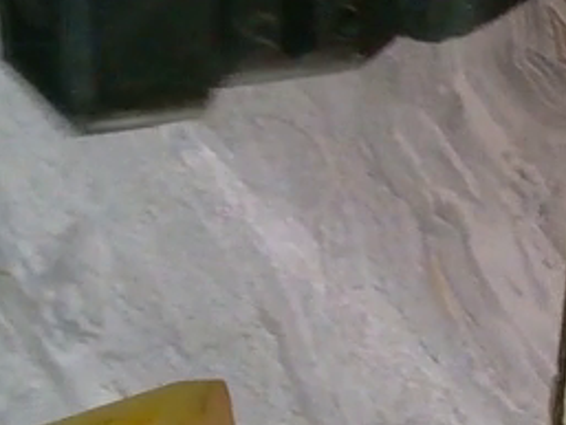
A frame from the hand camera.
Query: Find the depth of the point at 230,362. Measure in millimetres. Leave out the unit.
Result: 296
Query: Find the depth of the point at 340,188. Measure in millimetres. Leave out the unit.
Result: 267
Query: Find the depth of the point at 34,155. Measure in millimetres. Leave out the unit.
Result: 304
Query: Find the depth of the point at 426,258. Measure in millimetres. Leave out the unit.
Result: 263
